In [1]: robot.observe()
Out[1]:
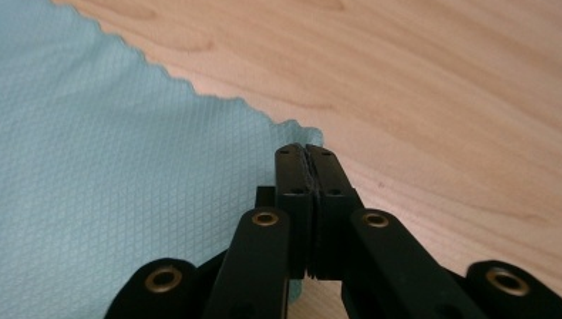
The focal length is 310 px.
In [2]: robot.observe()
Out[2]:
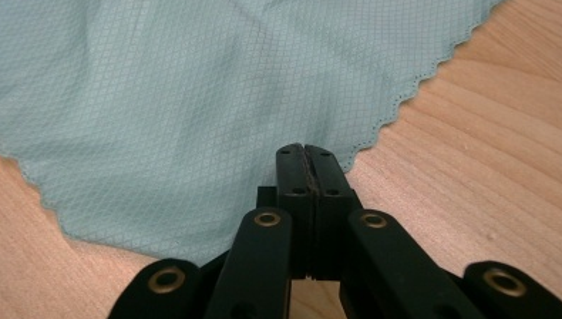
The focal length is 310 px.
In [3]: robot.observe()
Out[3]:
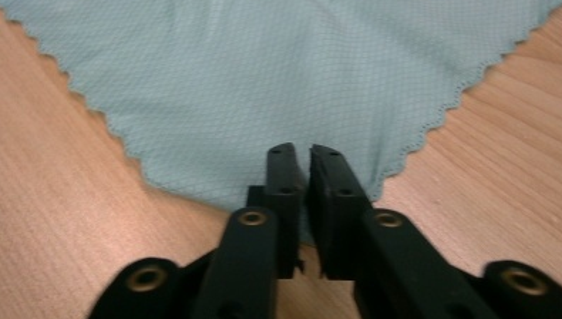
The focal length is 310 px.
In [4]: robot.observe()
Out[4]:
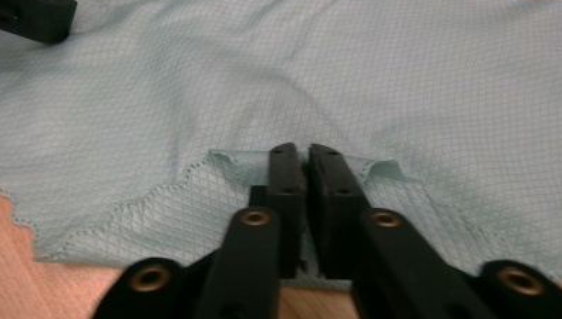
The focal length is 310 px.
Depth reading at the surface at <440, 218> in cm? About 9.5 centimetres
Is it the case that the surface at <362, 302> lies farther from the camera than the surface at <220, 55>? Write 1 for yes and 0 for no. 0
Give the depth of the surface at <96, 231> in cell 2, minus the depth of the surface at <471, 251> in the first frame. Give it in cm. -2.9 centimetres
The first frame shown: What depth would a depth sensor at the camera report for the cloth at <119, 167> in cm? About 12.4 centimetres
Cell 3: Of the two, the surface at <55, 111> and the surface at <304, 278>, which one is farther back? The surface at <55, 111>
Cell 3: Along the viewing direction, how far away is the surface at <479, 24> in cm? About 14.8 centimetres
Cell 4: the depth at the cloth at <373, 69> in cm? About 13.9 centimetres
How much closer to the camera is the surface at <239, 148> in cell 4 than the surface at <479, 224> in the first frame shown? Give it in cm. 3.7 centimetres
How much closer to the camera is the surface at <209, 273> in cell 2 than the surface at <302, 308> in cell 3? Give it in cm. 3.5 centimetres
